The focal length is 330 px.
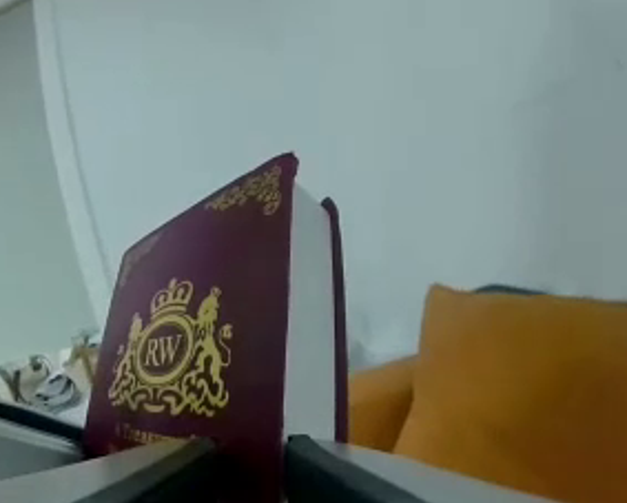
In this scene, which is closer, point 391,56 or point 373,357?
point 391,56

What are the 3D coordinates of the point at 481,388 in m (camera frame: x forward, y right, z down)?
(0.386, 0.213, 0.165)

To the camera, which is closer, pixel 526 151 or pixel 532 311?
pixel 532 311

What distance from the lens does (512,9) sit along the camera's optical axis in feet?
1.30

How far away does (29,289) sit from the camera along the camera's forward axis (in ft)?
3.87

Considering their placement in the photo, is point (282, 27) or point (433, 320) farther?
point (282, 27)

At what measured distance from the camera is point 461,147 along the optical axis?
61.4cm

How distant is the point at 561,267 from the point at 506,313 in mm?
145

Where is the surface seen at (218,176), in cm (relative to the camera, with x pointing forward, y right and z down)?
(118.7, -34.5, -28.3)

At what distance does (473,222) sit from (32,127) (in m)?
1.74

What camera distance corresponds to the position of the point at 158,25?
3.713 ft

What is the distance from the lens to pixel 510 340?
1.245 feet

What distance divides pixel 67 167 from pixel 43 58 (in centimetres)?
53.8

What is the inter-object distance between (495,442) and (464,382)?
0.09 metres

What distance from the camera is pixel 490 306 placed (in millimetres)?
435

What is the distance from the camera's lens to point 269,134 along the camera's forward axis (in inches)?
48.01

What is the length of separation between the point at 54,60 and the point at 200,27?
0.64 meters

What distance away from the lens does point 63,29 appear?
3.449 feet

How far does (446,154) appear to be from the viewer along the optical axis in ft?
2.19

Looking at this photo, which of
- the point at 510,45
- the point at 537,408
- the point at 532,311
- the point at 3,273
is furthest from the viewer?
the point at 3,273

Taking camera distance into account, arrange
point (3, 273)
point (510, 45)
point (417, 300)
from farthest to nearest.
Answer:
point (3, 273) > point (417, 300) > point (510, 45)

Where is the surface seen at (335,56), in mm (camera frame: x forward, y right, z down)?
(986, 84, -607)

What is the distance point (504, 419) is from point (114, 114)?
56.70 inches
